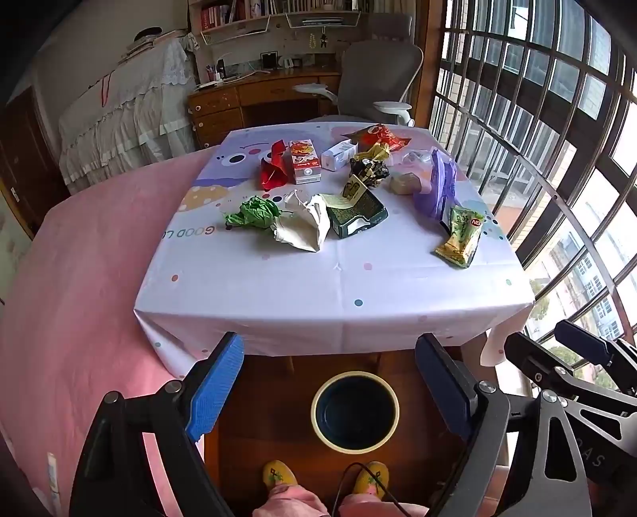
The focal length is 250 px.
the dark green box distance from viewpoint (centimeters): 38
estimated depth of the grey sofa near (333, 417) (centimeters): not in the image
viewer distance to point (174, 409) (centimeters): 6
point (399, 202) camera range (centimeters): 41
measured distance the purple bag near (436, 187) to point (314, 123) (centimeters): 49
